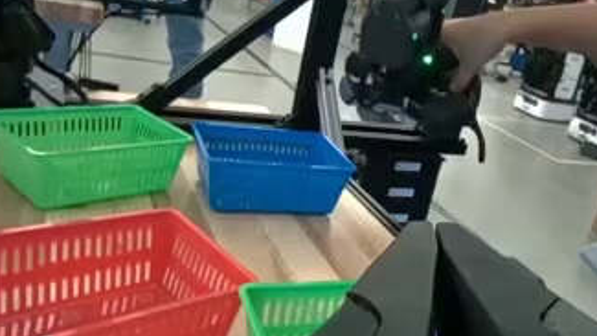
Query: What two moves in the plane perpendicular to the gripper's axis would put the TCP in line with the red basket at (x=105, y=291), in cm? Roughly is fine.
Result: left: 21, down: 18
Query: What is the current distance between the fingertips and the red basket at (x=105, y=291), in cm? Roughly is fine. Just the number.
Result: 37
